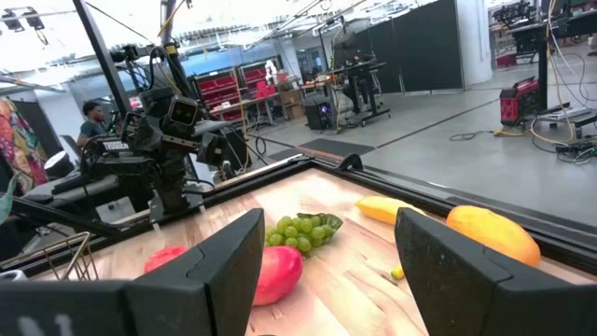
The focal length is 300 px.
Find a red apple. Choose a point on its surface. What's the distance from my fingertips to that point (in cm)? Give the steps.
Where the fingertips would meet: at (329, 221), depth ≈ 10.9 cm
Red apple: at (281, 272), depth ≈ 35.2 cm
Ahead = object depth - fingertip depth = 35.2 - 10.9 = 24.3 cm
Right of the fingertips ≈ -3.3 cm
Down from the fingertips ≈ 10.1 cm
Distance = sqrt(ahead^2 + right^2 + down^2) = sqrt(24.3^2 + (-3.3)^2 + 10.1^2) = 26.5 cm
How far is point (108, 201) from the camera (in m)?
1.10
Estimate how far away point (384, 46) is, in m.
5.38
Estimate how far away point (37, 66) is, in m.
4.07
